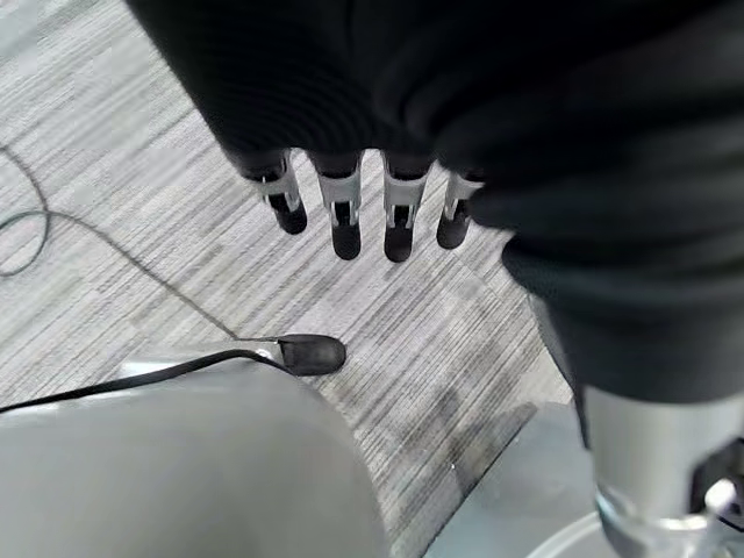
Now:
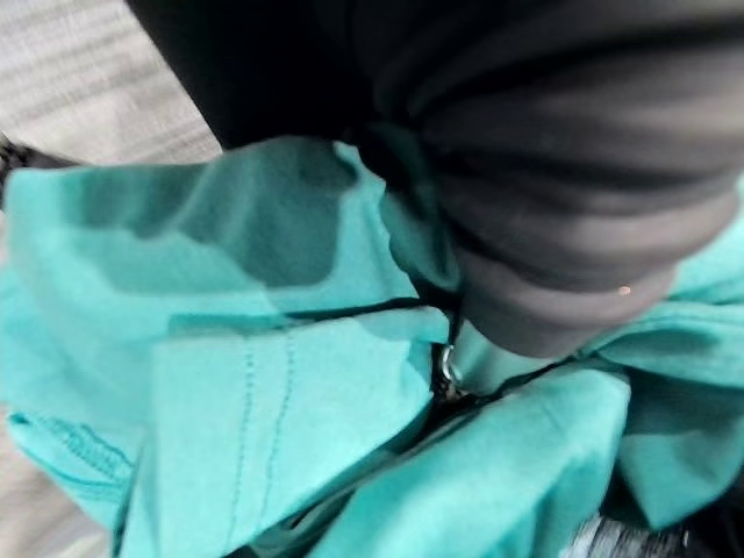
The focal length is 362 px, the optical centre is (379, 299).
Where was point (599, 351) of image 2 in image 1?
out of view
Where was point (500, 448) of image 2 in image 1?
out of view
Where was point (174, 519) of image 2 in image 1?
out of view
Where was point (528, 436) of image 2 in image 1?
out of view
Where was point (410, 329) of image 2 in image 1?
out of view
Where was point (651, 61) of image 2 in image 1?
on the gripper
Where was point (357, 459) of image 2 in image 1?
out of view
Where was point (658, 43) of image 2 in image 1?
on the gripper
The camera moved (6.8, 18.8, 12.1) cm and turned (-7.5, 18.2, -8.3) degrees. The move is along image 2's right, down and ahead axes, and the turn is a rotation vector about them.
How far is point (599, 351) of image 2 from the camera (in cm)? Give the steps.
Same point in image 1: out of view, so can't triangulate
Depth ~ 8.3 cm
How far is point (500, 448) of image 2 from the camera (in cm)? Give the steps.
Same point in image 1: out of view, so can't triangulate
Depth ~ 7.8 cm
